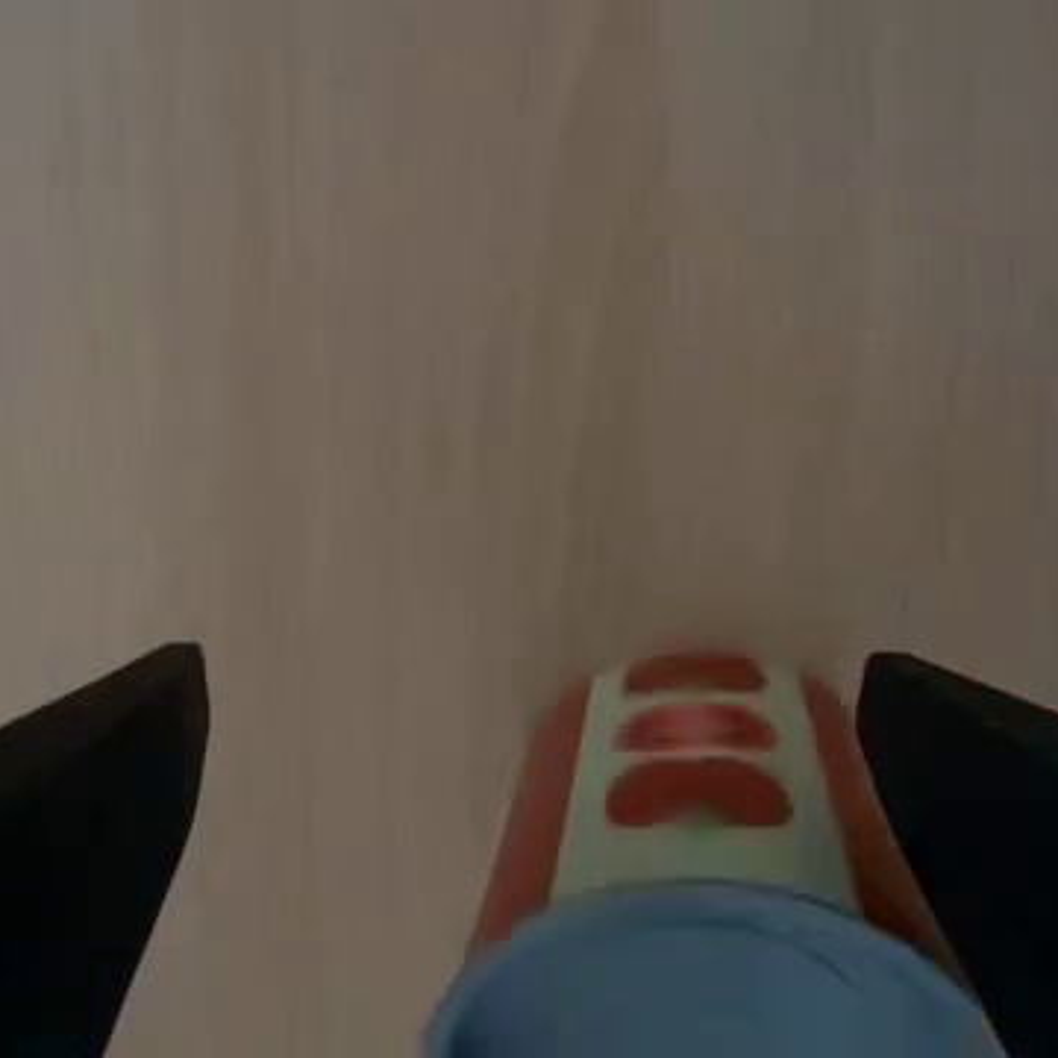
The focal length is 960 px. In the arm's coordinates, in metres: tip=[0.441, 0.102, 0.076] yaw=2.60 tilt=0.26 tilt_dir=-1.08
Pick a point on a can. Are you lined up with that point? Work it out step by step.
Can: pixel (700, 853)
Where the gripper would land: (592, 612)
Error right in the image: about 0.016 m
Error up in the image: about -0.010 m
Image right, in the arm's axes = (cos(yaw), sin(yaw)) = (cos(2.60), sin(2.60)) = (-0.857, 0.516)
Image up, in the arm's axes = (-sin(yaw), cos(yaw)) = (-0.516, -0.857)
Move = error right * image right + error up * image up = 0.016 * (-0.857, 0.516) + (-0.010) * (-0.516, -0.857) = (-0.009, 0.017) m
Goal = tip + move = (0.441, 0.102) + (-0.009, 0.017) = (0.432, 0.119) m
Distance to move = sqrt((-0.009)^2 + 0.017^2) = 0.019 m
Lined up (within 0.02 m)? 0.019 < 0.02, so yes
